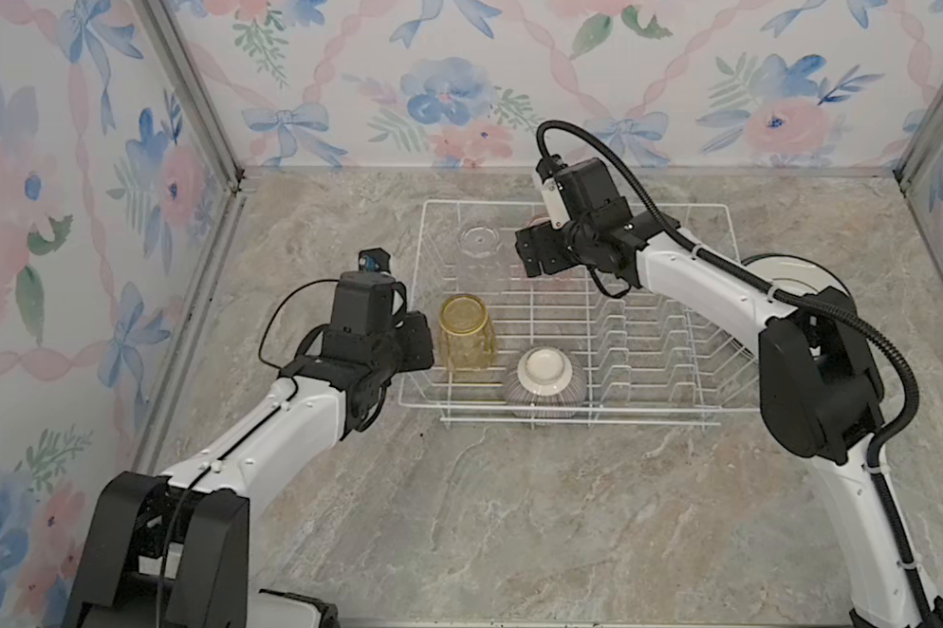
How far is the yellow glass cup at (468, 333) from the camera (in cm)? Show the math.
Edges: (468, 294), (468, 372)
Physical size ~ 10.2 cm
Size in the image = 372 - 294 = 78 px
Focal length ~ 710 px
Depth = focal length * physical size / size in the image = 710 * 10.2 / 78 = 92.8 cm
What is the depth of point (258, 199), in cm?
120.3
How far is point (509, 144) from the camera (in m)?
1.227
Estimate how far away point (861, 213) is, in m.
1.178
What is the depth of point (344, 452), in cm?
91.7
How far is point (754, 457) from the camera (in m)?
0.913
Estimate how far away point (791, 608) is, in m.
0.803
